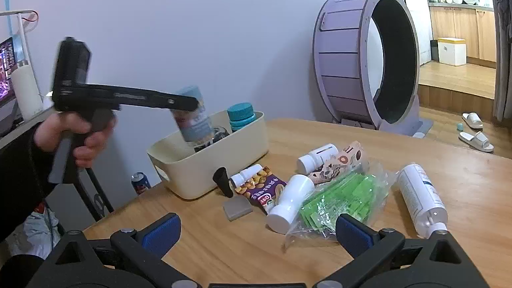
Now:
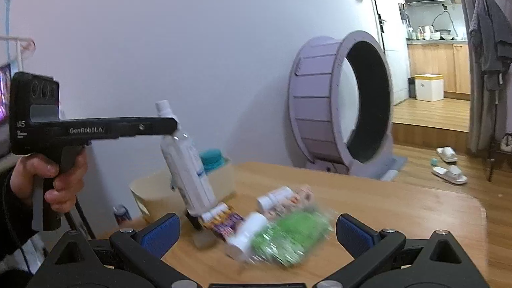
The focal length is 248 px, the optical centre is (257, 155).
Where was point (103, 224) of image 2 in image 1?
[119, 194]
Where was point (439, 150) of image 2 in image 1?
[464, 116]
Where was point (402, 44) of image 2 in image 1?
[423, 6]
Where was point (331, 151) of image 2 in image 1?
[359, 110]
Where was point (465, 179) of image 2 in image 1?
[492, 148]
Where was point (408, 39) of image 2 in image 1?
[430, 1]
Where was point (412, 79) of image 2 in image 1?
[435, 41]
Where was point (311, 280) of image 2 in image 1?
hidden
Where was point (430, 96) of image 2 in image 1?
[453, 60]
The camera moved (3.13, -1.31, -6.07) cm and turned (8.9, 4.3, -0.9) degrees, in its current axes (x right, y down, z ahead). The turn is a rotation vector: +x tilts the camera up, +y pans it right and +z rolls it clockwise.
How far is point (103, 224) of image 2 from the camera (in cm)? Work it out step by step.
Match in image 1: (119, 194)
Lens distortion: too large to triangulate
Depth by eye ≈ 87.4 cm
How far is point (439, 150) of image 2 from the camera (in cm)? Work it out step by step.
Match in image 1: (464, 116)
Lens distortion: too large to triangulate
Depth by eye ≈ 150.4 cm
